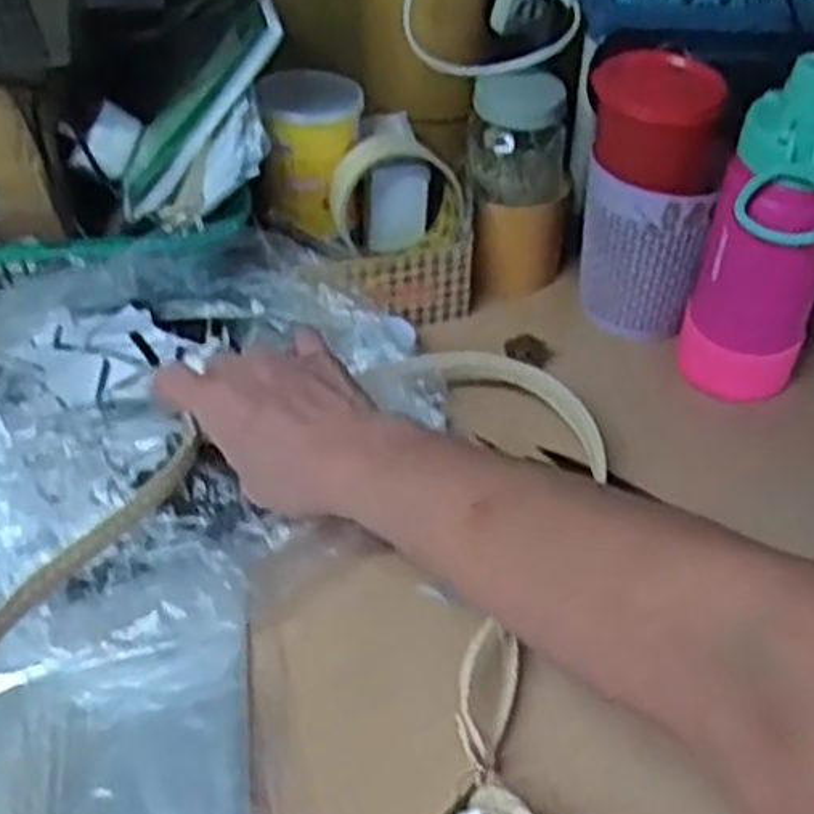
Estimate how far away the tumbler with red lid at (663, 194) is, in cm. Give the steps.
Opposite edges: (659, 48), (642, 340)
Actual size: about 18.6 cm
Size in pixels = sqrt((659 - 642)^2 + (340 - 48)^2) = 292 px
Focal length: about 1010 px
Depth = focal length * actual size / size in pixels = 1010 * 18.6 / 292 = 64.3 cm
